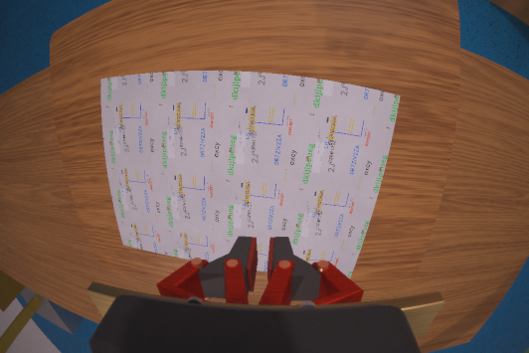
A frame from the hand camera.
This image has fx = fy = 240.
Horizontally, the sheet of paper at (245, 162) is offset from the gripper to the left.
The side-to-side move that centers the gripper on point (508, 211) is 0.32 m to the right.
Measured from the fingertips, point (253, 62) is 0.15 m away.
